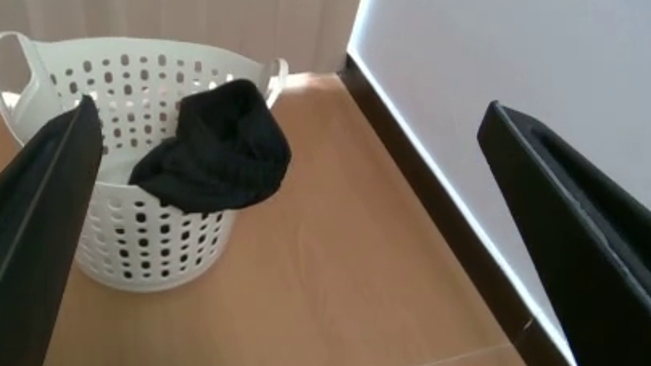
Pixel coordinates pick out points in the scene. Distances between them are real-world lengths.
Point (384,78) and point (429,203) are 33.5 centimeters apart.
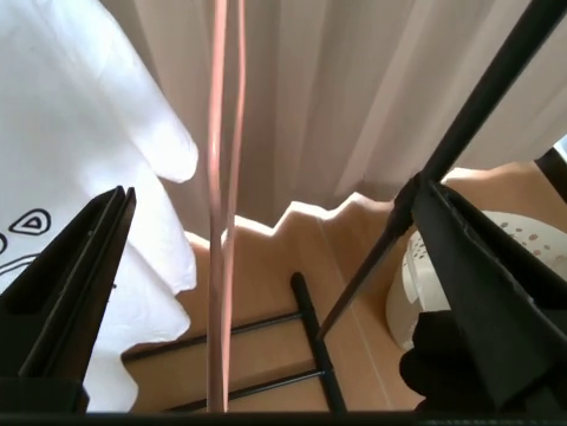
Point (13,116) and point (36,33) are 6.4 centimeters apart.
